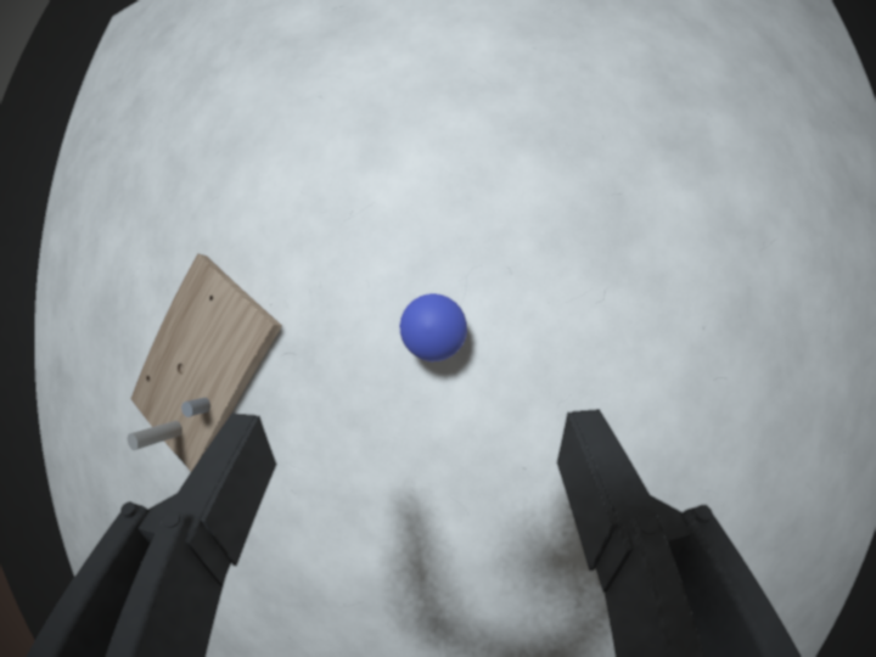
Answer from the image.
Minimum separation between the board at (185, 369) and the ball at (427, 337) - 9.1 cm
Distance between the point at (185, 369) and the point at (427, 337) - 20.0 cm
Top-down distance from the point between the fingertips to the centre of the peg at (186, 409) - 18.8 cm
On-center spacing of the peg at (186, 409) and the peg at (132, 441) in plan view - 4.2 cm
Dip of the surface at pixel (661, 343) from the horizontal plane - 0 deg
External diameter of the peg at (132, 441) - 1.3 cm
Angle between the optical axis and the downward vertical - 8 deg
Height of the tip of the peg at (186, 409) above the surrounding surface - 2.2 cm
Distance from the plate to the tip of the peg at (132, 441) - 5.1 cm
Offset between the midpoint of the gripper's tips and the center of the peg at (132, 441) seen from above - 22.7 cm
